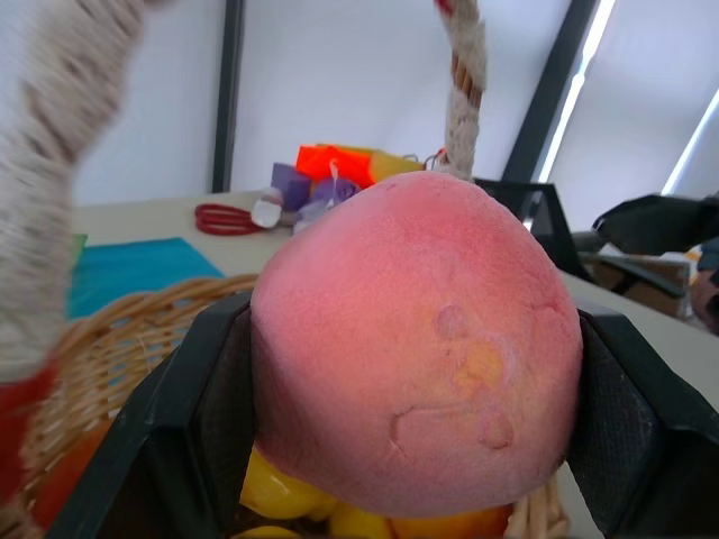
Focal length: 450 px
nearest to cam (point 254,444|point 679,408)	point 679,408
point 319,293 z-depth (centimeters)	7.5
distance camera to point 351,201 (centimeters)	8.9
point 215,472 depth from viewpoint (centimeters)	6.4
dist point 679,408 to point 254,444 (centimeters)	7.2
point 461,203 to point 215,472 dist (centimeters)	6.1
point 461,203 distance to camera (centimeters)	8.2
